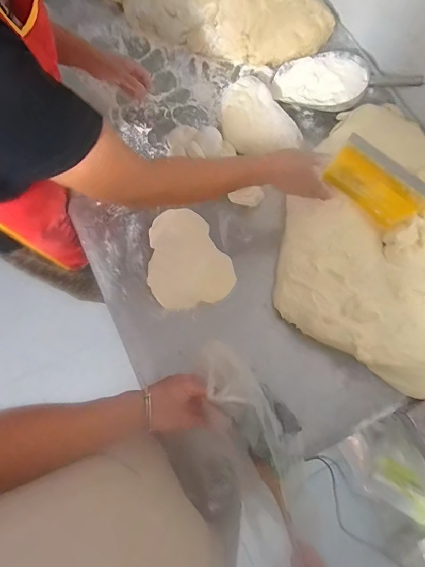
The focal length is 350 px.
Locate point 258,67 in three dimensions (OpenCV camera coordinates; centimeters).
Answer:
(10.9, -51.5, 83.9)

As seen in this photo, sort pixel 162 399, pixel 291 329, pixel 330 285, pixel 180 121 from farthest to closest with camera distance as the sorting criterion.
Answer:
1. pixel 180 121
2. pixel 291 329
3. pixel 330 285
4. pixel 162 399

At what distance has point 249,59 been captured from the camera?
0.84m

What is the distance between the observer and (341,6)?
911 millimetres

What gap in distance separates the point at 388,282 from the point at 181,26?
75.3 centimetres

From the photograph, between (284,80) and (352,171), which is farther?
(284,80)

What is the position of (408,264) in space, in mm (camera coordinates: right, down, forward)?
(331, -32, 593)

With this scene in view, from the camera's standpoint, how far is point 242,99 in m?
0.72

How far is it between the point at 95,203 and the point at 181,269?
0.23m

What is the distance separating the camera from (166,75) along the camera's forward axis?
0.84 m

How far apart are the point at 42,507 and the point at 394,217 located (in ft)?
2.06

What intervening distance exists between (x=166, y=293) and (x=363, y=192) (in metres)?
0.41

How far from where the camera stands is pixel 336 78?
2.589 ft

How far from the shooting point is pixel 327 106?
752 millimetres

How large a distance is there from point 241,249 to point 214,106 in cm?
34.8

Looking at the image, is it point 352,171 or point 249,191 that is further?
point 249,191

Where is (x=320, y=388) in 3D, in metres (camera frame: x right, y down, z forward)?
(0.206, 0.201, 0.674)

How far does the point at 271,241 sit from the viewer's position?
72.5 centimetres

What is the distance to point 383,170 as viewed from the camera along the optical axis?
63.0 centimetres

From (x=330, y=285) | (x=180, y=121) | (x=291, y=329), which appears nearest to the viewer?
(x=330, y=285)

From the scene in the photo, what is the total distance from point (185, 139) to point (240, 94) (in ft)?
0.47

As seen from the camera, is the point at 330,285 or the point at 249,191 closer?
the point at 330,285

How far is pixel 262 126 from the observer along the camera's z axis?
2.424ft
